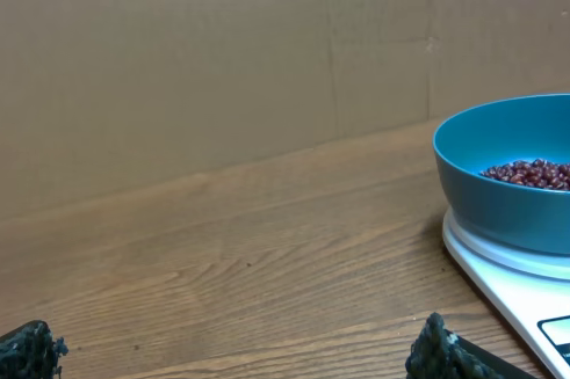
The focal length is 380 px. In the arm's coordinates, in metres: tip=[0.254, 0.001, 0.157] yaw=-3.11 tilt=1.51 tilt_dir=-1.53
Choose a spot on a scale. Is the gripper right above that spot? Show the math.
Scale: at (547, 290)
Spot straight below the gripper: below the picture
Offset right in the picture ≈ 0.186 m
Offset up in the picture ≈ 0.128 m
Picture right, in the arm's axes = (cos(yaw), sin(yaw)) = (cos(-3.11), sin(-3.11)) = (-1.000, -0.032)
Picture up, in the arm's axes = (-sin(yaw), cos(yaw)) = (0.032, -1.000)
Move = offset right × picture right + offset up × picture up = 0.186 × (-1.000, -0.032) + 0.128 × (0.032, -1.000) = (-0.182, -0.134) m
New position = tip + move = (0.254, 0.001) + (-0.182, -0.134) = (0.072, -0.133) m
Length of the move = √((-0.182)² + (-0.134)²) = 0.226 m
Lined up (within 0.02 m)? 0.226 ≥ 0.02, so no
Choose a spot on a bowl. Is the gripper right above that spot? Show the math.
Bowl: at (553, 126)
Spot straight below the gripper: below the picture
Offset right in the picture ≈ 0.266 m
Offset up in the picture ≈ 0.256 m
Picture right, in the arm's axes = (cos(yaw), sin(yaw)) = (cos(-3.11), sin(-3.11)) = (-1.000, -0.032)
Picture up, in the arm's axes = (-sin(yaw), cos(yaw)) = (0.032, -1.000)
Move = offset right × picture right + offset up × picture up = 0.266 × (-1.000, -0.032) + 0.256 × (0.032, -1.000) = (-0.258, -0.265) m
New position = tip + move = (0.254, 0.001) + (-0.258, -0.265) = (-0.004, -0.264) m
Length of the move = √((-0.258)² + (-0.265)²) = 0.370 m
Lined up (within 0.02 m)? 0.370 ≥ 0.02, so no
